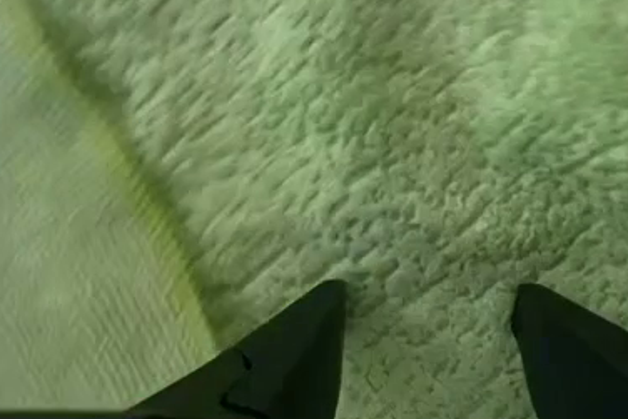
What forward distance along the gripper's axis separates the fingertips from the towel @ (423,271)?
0.6 cm
Give me the in-plane correction for aiming the gripper at the towel @ (423,271).
0.4 cm to the left, then 0.6 cm up
